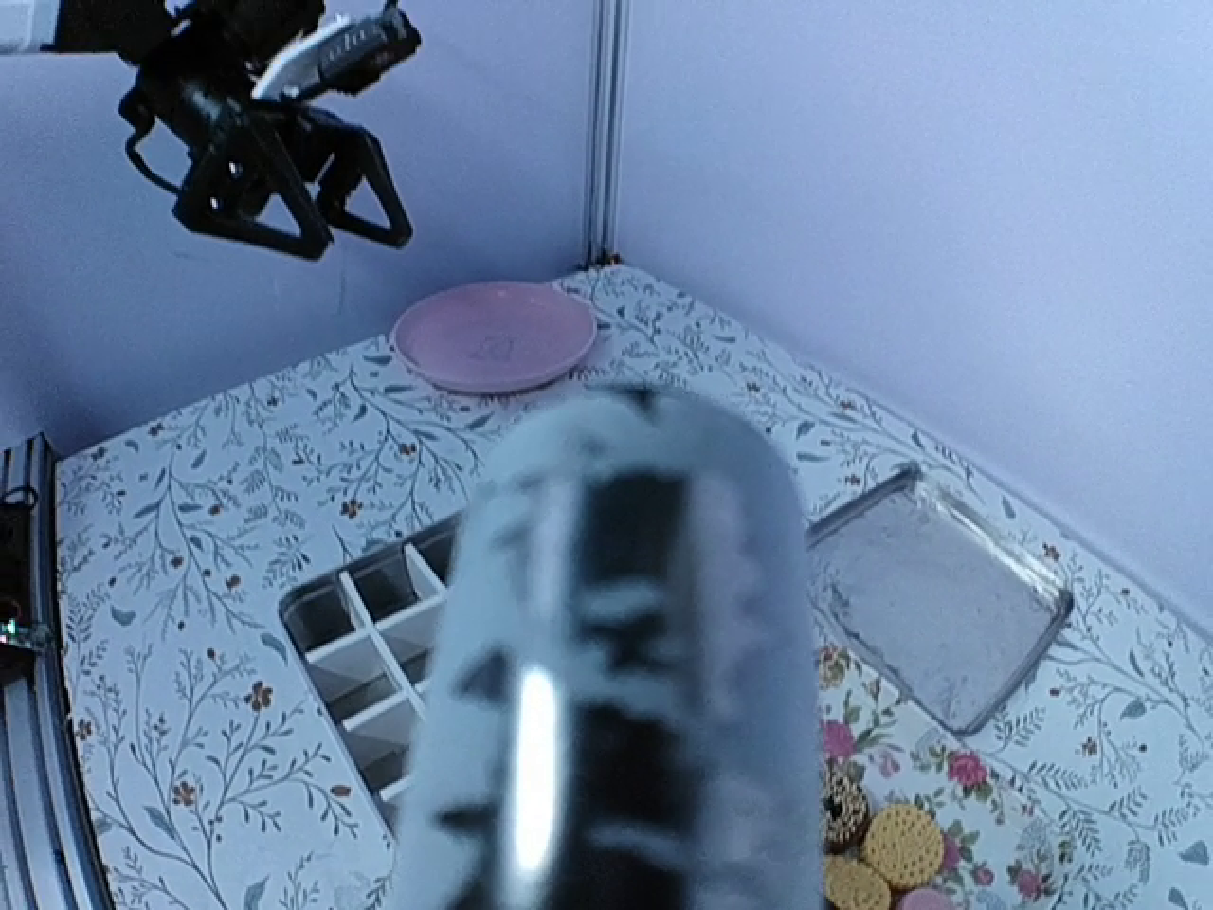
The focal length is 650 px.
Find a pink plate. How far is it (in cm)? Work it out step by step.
Position in the image: (503, 336)
Edge pixels: (391, 338), (594, 338)
Size in pixels = 594 - 391 = 203 px
Actual size ≈ 19.9 cm
Depth = focal length × actual size / size in pixels = 650 × 19.9 / 203 = 63.7 cm
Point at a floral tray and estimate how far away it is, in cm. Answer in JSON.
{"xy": [1005, 857], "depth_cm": 25.9}
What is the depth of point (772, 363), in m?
0.640
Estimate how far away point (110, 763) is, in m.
0.271
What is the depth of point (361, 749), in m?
0.284
